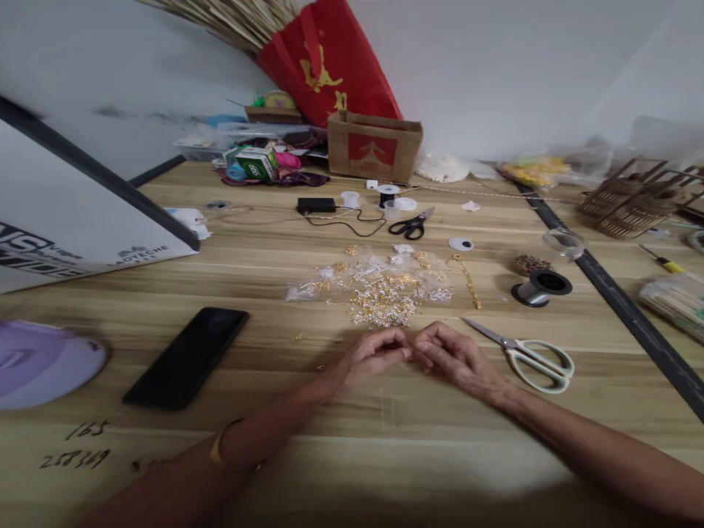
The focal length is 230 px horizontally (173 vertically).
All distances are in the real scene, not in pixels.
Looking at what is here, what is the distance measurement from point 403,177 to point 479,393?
2.392ft

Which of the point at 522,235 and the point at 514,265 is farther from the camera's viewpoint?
the point at 522,235

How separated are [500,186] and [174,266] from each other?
93.3cm

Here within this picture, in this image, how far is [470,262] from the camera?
1.493 ft

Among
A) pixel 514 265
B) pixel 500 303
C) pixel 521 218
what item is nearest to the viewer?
pixel 500 303

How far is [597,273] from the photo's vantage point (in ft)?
1.351

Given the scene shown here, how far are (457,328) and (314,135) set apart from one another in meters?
0.871

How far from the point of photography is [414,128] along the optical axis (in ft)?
2.219

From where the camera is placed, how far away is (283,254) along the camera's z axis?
0.507 meters

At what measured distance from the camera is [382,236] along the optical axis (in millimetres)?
530

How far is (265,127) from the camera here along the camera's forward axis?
818 mm

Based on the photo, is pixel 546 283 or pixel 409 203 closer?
pixel 546 283

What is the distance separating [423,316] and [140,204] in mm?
529

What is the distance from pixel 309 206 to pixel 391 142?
1.072 ft

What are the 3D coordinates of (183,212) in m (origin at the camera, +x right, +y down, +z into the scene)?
(-0.375, -0.154, 0.587)

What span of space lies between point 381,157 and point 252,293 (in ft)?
1.948

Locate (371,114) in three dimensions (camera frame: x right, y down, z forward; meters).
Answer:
(0.062, -0.586, 0.686)

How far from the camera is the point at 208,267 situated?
493mm

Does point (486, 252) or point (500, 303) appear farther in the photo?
point (486, 252)

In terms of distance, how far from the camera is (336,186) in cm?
71.2

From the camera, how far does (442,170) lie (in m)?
0.748

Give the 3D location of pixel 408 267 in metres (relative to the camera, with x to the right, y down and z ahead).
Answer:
(0.116, 0.009, 0.447)

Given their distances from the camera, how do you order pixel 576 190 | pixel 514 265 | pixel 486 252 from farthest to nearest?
pixel 576 190
pixel 486 252
pixel 514 265
